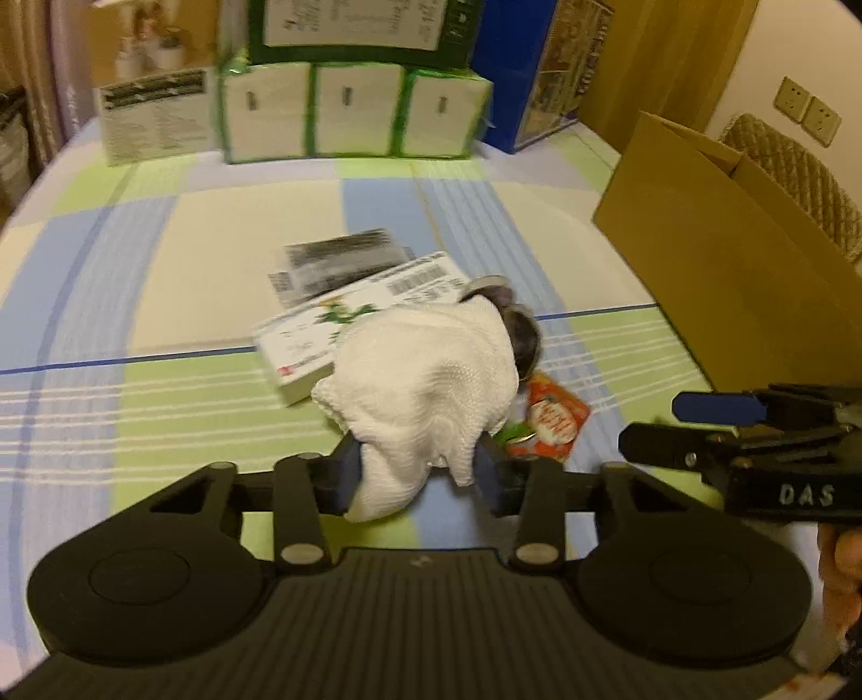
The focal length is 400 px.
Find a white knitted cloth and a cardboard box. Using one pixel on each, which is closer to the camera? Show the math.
White knitted cloth: pixel (423, 377), depth ≈ 14.6 cm
Cardboard box: pixel (764, 302), depth ≈ 20.3 cm
Compare the depths: 14.6 < 20.3
Closer: white knitted cloth
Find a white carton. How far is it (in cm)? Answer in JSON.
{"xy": [294, 343], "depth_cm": 19.4}
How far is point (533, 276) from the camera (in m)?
0.30
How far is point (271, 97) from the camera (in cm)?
28.6
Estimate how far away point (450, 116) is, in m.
0.35
